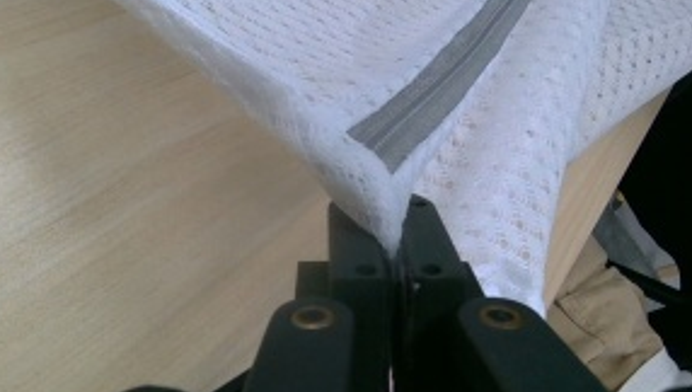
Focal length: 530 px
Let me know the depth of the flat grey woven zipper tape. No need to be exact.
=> 0.18 metres
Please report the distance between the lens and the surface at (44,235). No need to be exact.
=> 0.13 metres
